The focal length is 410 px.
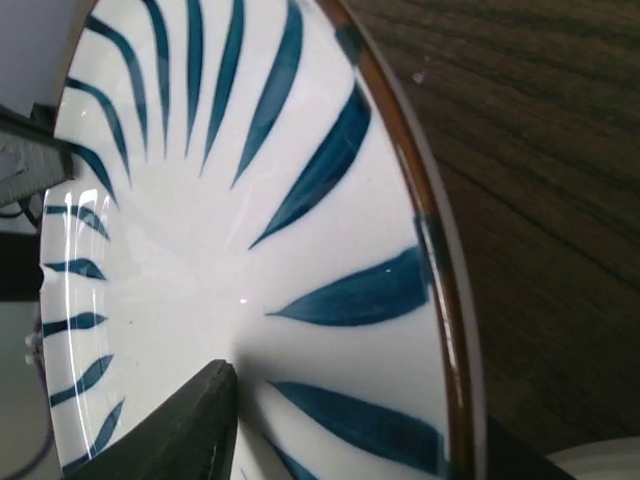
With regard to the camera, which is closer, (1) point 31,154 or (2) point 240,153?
(2) point 240,153

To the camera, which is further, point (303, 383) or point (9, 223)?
point (9, 223)

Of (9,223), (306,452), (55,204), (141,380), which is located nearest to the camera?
(306,452)

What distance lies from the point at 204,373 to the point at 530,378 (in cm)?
9.9

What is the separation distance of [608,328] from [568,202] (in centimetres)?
3.8

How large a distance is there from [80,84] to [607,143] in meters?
0.179

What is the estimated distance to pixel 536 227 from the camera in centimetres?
12.8

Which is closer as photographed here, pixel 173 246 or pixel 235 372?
pixel 235 372

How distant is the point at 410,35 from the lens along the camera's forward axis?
0.165 metres

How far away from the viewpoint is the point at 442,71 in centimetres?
15.4

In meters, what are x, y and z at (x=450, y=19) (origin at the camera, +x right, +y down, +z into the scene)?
(0.050, -0.084, 0.154)

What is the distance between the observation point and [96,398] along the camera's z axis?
0.556 feet

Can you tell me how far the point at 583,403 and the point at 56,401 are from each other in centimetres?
20.4

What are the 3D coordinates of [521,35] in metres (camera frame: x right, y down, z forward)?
(0.068, -0.069, 0.136)

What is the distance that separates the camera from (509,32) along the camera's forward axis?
139 millimetres

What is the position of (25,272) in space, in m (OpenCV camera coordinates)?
(-0.249, 0.027, 0.337)

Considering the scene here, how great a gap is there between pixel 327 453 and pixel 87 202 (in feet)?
0.473

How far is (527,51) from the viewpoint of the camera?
0.441ft

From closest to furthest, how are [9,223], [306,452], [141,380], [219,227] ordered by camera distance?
1. [306,452]
2. [219,227]
3. [141,380]
4. [9,223]

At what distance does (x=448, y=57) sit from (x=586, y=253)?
8.6 centimetres

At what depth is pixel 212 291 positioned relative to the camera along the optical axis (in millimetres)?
110

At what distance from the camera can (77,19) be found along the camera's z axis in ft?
1.521

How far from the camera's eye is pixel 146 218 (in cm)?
13.8
